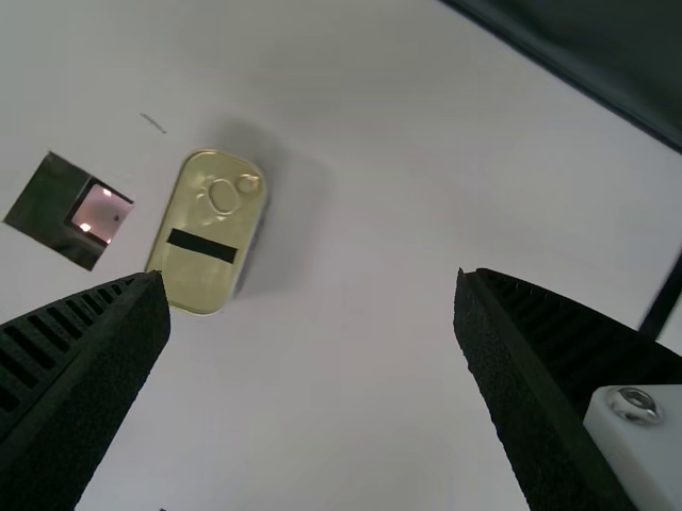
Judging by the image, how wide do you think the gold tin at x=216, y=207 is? 0.056 m
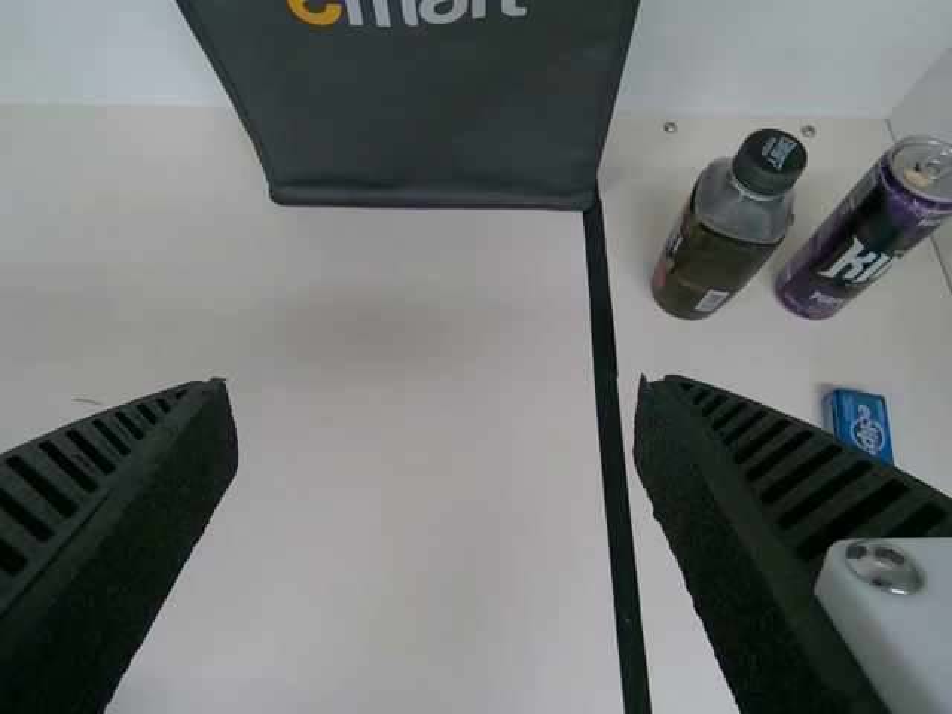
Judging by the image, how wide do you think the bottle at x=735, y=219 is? 0.065 m
